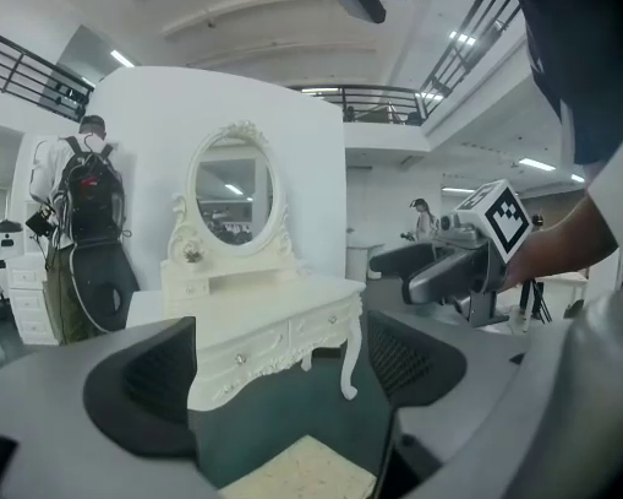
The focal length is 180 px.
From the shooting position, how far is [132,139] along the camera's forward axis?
119.7 centimetres

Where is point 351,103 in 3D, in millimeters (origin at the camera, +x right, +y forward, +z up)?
(796, 2669, 2508)

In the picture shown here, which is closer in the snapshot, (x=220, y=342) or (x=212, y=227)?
(x=220, y=342)

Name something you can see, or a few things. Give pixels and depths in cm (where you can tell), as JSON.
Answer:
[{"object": "dressing table", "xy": [253, 321], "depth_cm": 51.6}, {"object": "stool seat", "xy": [298, 489]}]

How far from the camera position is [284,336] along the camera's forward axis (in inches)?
23.69

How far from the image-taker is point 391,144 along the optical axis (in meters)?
2.546

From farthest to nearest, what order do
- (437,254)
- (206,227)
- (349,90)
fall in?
(349,90) → (206,227) → (437,254)

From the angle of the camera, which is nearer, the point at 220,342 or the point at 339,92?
the point at 220,342

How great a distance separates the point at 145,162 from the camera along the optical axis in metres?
1.229

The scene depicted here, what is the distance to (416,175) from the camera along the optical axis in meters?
3.779

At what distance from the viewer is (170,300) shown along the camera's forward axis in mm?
555

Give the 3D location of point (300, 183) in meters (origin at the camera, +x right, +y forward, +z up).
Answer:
(-0.072, 1.265, 0.473)

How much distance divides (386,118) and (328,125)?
7.437ft

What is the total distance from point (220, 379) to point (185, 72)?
2.639 meters

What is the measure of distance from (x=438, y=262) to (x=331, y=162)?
1303mm

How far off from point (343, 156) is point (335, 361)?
159.4cm

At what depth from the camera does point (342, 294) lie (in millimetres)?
775

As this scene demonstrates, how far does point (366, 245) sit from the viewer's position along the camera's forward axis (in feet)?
11.968
